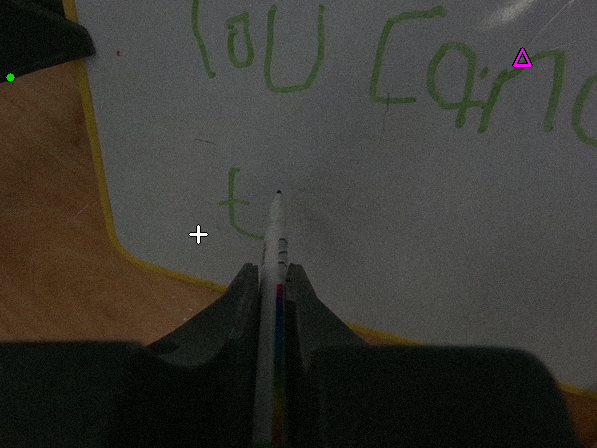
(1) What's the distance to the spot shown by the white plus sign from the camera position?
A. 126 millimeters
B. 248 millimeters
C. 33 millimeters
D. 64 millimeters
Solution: B.
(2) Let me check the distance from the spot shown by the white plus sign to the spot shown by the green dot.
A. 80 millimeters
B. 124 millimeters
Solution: B.
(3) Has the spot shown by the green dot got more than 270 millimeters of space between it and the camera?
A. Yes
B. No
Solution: B.
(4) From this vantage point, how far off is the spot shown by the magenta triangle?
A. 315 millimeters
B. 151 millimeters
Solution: B.
